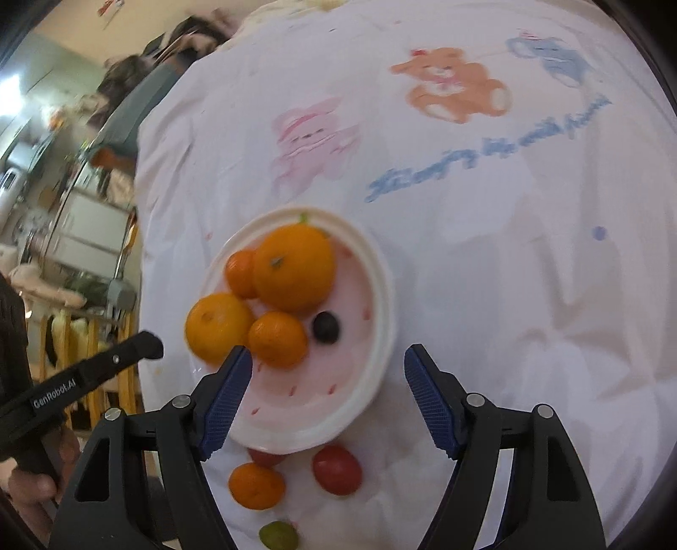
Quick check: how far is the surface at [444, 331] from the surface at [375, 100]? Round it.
It's about 23 centimeters.
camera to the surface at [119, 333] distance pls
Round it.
Approximately 115 centimeters.
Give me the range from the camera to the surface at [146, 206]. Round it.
It's 38 centimeters away.
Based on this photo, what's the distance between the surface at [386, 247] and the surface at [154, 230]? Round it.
About 34 centimeters apart.
